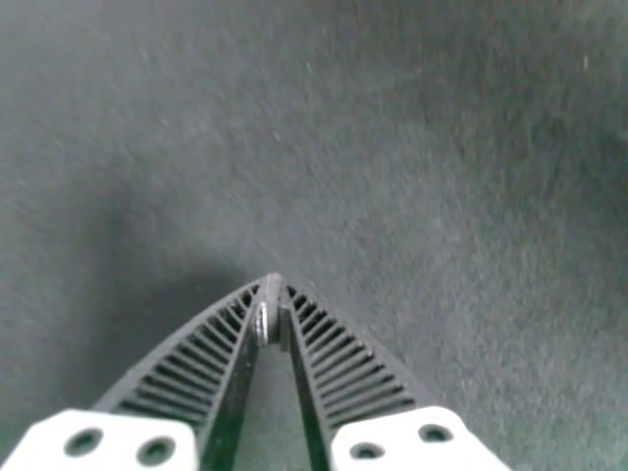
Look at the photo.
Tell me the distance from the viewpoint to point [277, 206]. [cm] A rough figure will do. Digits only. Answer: 18
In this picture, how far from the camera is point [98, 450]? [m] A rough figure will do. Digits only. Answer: 0.07
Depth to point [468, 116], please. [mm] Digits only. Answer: 172
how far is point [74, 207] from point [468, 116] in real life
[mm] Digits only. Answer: 171
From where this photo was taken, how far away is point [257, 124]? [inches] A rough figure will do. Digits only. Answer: 8
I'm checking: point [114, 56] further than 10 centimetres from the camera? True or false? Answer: True
